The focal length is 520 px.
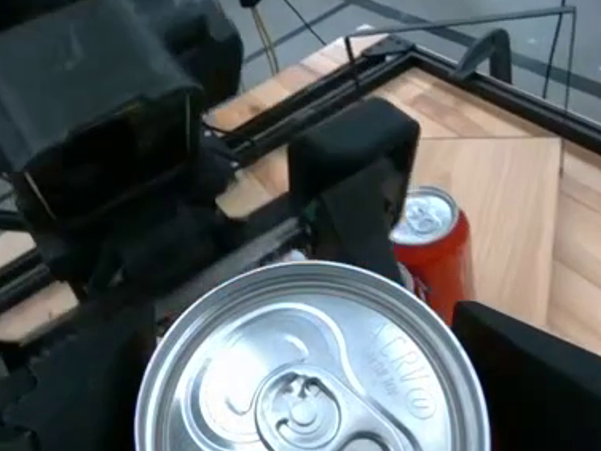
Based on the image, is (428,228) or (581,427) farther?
(428,228)

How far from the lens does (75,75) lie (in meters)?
0.116

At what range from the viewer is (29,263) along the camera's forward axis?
0.699m

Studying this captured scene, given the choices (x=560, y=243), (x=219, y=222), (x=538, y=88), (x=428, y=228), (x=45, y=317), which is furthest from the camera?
(x=538, y=88)

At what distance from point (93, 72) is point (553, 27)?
2.504 m

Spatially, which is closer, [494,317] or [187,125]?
[494,317]

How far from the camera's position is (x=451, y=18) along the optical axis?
2.510 metres

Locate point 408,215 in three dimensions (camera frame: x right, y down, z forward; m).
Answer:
(0.071, -0.006, 0.353)

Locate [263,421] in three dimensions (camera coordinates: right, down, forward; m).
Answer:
(-0.006, 0.031, 0.082)

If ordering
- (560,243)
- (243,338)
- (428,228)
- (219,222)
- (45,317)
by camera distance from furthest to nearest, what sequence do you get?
(45,317), (560,243), (428,228), (219,222), (243,338)

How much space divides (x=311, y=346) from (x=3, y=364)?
0.095 metres

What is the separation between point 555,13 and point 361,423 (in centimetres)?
258.8

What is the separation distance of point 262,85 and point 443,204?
0.592 m

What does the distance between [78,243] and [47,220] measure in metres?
0.012

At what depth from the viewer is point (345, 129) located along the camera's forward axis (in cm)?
16.8

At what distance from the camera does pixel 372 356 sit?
88 millimetres

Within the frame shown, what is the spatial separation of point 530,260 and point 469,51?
1.176ft

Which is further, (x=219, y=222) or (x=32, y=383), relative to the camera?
(x=219, y=222)

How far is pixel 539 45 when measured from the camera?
217.6 centimetres

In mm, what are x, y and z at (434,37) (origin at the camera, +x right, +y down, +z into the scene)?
(609, -862, 2438)

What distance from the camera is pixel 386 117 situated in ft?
0.563

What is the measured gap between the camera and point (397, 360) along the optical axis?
8.7 cm

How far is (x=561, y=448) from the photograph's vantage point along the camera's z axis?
7.7 cm
